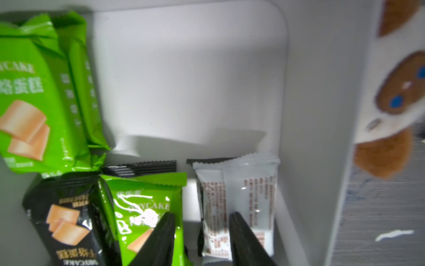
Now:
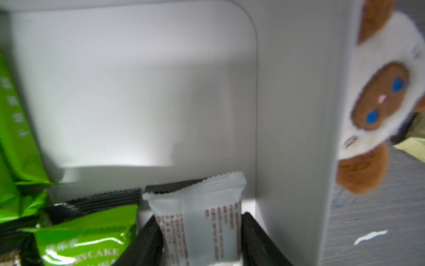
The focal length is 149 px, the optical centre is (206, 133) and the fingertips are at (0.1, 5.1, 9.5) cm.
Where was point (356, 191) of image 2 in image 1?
[378, 174]
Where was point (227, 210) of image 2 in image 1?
[263, 181]
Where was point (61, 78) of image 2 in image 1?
[125, 62]
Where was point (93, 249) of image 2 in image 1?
[151, 201]
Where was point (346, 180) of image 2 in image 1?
[368, 162]
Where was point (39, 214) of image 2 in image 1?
[100, 171]
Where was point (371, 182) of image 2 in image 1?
[394, 165]
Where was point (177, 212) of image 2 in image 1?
[220, 180]
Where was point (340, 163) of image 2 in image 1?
[362, 145]
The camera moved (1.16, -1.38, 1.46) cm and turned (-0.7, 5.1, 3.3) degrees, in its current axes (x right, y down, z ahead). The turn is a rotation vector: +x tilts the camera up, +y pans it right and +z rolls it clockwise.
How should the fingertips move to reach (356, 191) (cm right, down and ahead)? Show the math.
In image 1: (378, 174)
Lens distortion: small
With the camera's turn undone = (378, 174) rotated by (0.7, -5.1, -3.3) degrees = (351, 160)
Parallax in y = 160 - 191 = -31 px
Pixels from centre = 160 - 133 = 27 px
Depth = (focal length * move down - pixels from centre * move ahead) / parallax = (149 * (-1.38) - 27 * 1.46) / (-31) = (-205.62 - 39.42) / (-31) = -245.04 / (-31) = 7.9 cm
Right of the camera ≈ 8.0 cm
Down from the camera ≈ 2.9 cm
From the fingertips = (right, down, depth) - fingertips = (8.0, 2.9, 7.9) - (0.1, 5.1, 9.5) = (7.9, -2.2, -1.6) cm
Between the fingers? no
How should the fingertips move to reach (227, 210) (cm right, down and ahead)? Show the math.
In image 1: (263, 181)
Lens distortion: small
With the camera's turn undone = (263, 181) rotated by (0.7, -5.1, -3.3) degrees = (251, 175)
Parallax in y = 175 - 210 = -35 px
Pixels from centre = 175 - 133 = 42 px
Depth = (focal length * move down - pixels from centre * move ahead) / parallax = (149 * (-1.38) - 42 * 1.46) / (-35) = (-205.62 - 61.32) / (-35) = -266.94 / (-35) = 7.6 cm
Right of the camera ≈ 1.1 cm
Down from the camera ≈ 3.6 cm
From the fingertips = (right, down, depth) - fingertips = (1.1, 3.6, 7.6) - (0.1, 5.1, 9.5) = (1.0, -1.5, -1.9) cm
Between the fingers? no
